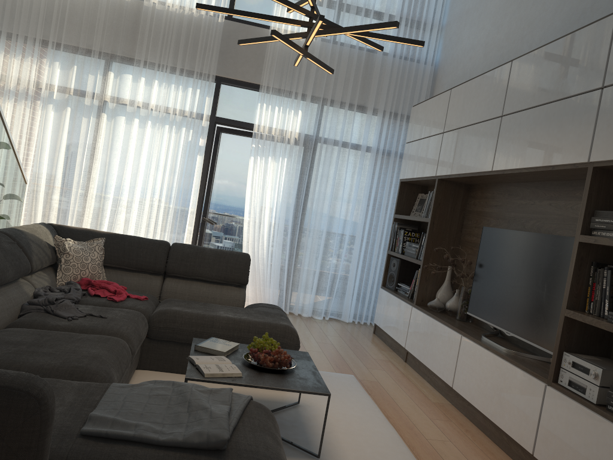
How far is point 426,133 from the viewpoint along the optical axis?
5.12 metres

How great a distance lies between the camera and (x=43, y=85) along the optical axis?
537 centimetres

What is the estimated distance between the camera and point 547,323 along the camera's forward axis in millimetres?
3182

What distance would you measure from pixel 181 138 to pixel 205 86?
24.4 inches

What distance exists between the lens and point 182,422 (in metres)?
1.75

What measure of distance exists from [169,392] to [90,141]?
13.8 feet

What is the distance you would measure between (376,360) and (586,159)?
8.46 ft

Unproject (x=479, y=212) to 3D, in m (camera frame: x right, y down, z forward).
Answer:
(1.47, -0.15, 4.52)

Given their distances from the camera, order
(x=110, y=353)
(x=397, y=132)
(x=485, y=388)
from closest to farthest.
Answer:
1. (x=110, y=353)
2. (x=485, y=388)
3. (x=397, y=132)

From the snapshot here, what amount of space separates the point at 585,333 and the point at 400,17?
4.41 m

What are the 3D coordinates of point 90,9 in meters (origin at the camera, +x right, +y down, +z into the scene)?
(-2.20, -2.24, 5.40)

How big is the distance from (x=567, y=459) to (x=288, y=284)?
12.2ft

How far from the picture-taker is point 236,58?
5.85 meters

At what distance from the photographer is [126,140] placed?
5.56 meters

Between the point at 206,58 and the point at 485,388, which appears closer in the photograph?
the point at 485,388

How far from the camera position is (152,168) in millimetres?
5628

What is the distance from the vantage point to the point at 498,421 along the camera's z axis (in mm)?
3169

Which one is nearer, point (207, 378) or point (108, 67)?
point (207, 378)

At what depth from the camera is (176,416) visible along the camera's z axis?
1.79 m

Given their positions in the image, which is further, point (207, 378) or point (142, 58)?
point (142, 58)

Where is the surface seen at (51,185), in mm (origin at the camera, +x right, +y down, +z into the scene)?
(-2657, -458, 5525)

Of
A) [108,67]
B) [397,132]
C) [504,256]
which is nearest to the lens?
[504,256]

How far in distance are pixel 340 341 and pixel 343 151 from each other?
2138 mm
